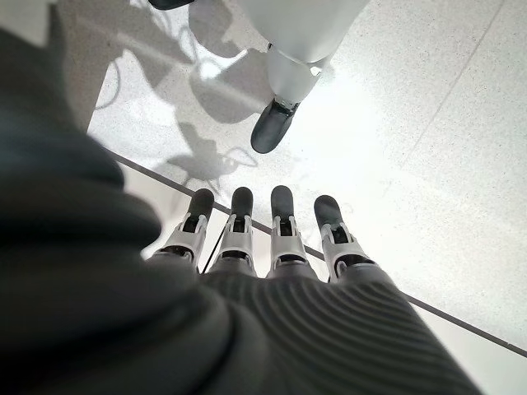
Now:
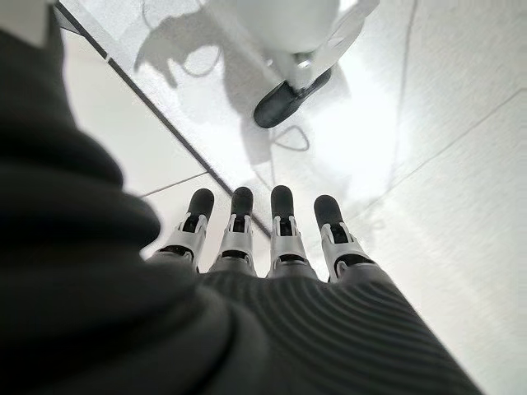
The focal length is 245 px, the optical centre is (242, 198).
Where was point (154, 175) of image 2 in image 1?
hidden
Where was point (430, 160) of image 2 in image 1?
[427, 125]
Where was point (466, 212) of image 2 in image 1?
[477, 159]
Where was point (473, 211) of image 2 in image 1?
[482, 155]
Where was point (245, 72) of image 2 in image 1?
[229, 108]
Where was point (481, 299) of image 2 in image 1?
[520, 230]
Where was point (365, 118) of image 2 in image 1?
[356, 110]
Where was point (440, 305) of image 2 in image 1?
[488, 250]
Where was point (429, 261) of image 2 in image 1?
[463, 214]
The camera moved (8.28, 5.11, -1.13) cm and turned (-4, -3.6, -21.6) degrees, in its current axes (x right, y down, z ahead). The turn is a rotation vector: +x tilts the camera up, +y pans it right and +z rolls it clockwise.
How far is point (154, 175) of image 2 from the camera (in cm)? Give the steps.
Match in image 1: hidden, so can't triangulate
Estimated depth ≈ 39.1 cm
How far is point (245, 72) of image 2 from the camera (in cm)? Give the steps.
Match in image 1: (229, 108)
Lens distortion: small
Corrected for the turn = (229, 108) rotated by (4, 3.6, 21.6) degrees = (282, 93)
Parallax in x = 282 - 245 = 37 px
Pixels from centre = 282 - 242 = 40 px
Depth = (focal length * move right - pixels from centre * move ahead) / parallax = (245 * 8.28 - 40 * (-1.13)) / 37 = (2028.6 - (-45.2)) / 37 = 2073.8 / 37 = 56.0 cm
